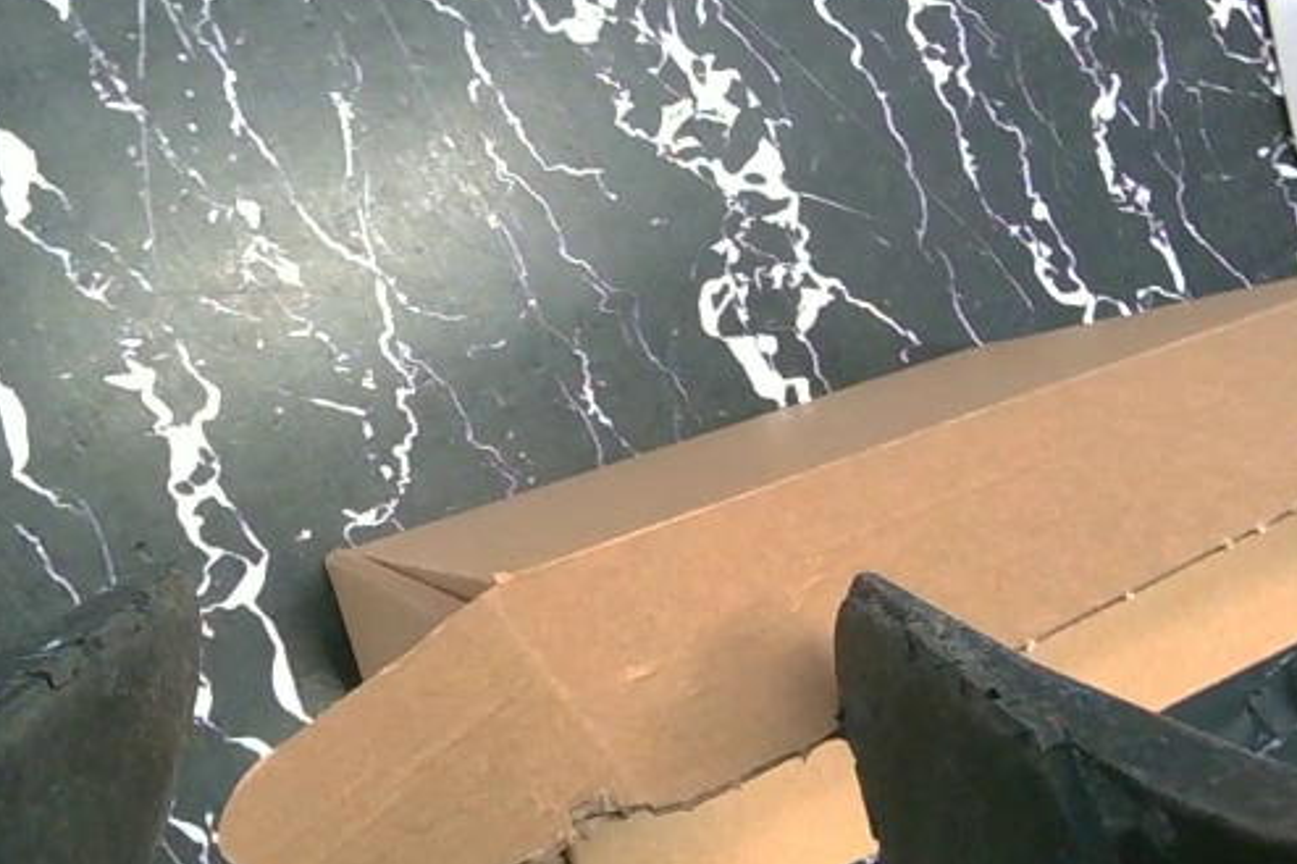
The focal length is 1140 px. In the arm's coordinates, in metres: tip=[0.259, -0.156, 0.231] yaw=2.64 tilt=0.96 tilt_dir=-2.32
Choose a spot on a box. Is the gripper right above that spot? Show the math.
Box: at (1151, 487)
Going straight down, the gripper lands at: (297, 517)
Offset right in the image ≈ 0.112 m
Offset up in the image ≈ 0.010 m
Image right, in the arm's axes = (cos(yaw), sin(yaw)) = (cos(2.64), sin(2.64)) = (-0.877, 0.481)
Image up, in the arm's axes = (-sin(yaw), cos(yaw)) = (-0.481, -0.877)
Move = offset right × image right + offset up × image up = 0.112 × (-0.877, 0.481) + 0.010 × (-0.481, -0.877) = (-0.103, 0.045) m
Goal = tip + move = (0.259, -0.156) + (-0.103, 0.045) = (0.156, -0.111) m
Length of the move = √((-0.103)² + 0.045²) = 0.112 m
Lined up (within 0.02 m)? 0.112 ≥ 0.02, so no
